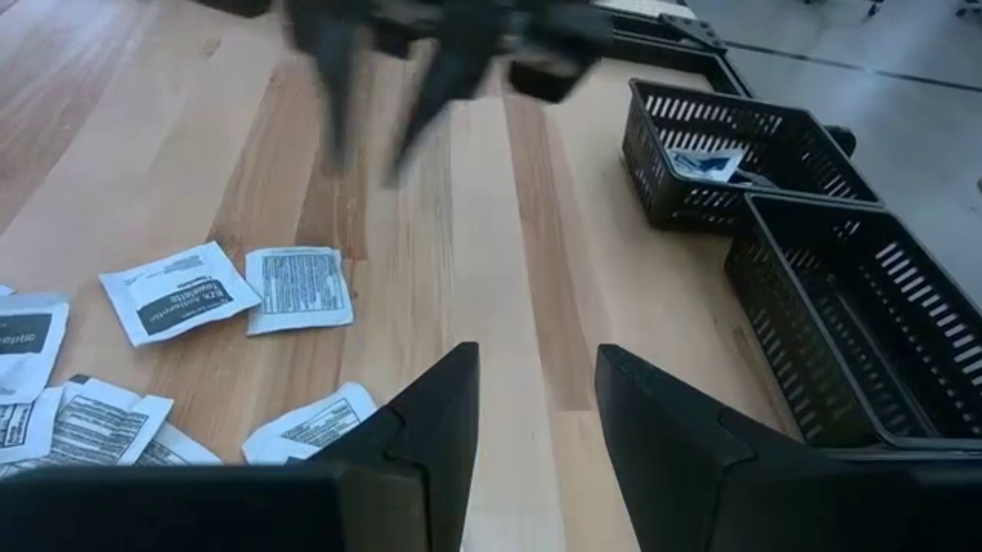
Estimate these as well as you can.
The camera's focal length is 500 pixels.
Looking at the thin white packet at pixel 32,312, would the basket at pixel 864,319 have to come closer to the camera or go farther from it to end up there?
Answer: closer
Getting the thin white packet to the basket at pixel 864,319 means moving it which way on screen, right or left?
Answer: right
